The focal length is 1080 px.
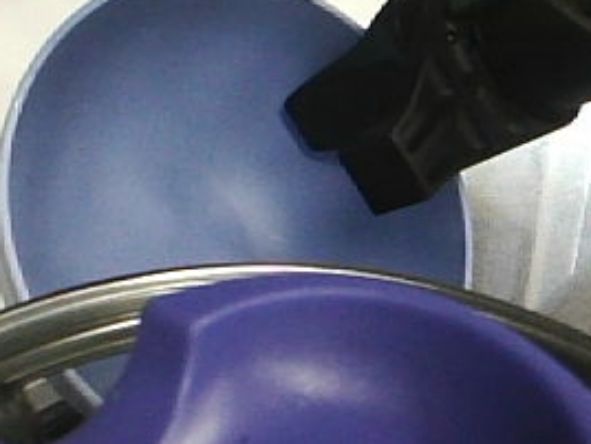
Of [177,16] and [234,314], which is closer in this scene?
[234,314]

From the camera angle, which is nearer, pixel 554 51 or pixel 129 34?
pixel 554 51

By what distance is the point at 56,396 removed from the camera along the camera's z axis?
21.2 cm

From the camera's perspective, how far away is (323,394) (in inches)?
3.99

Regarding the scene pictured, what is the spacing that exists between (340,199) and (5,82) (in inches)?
9.33

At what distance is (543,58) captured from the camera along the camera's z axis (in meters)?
0.278

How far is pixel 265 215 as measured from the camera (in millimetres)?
360

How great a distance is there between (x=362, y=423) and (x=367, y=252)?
0.852 feet

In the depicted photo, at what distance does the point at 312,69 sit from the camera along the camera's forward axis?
1.160 ft

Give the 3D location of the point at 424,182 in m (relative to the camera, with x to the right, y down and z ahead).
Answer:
(0.033, -0.010, 0.274)

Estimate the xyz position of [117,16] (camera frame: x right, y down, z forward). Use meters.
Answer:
(-0.051, -0.059, 0.313)

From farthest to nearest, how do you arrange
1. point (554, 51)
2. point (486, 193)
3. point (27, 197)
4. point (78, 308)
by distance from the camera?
1. point (486, 193)
2. point (27, 197)
3. point (554, 51)
4. point (78, 308)

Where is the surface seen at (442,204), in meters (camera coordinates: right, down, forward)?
(0.047, -0.006, 0.345)

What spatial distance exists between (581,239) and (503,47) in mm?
560

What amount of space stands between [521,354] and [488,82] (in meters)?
0.193

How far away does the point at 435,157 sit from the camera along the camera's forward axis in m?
0.278

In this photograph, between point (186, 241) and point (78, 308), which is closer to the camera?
point (78, 308)

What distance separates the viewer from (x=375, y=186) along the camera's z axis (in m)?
0.283

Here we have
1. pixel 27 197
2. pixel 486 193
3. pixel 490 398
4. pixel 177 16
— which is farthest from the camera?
pixel 486 193

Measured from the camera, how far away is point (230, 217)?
355 mm

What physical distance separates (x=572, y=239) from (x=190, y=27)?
0.544m

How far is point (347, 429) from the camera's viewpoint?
0.100m

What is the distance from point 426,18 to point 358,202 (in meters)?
0.086
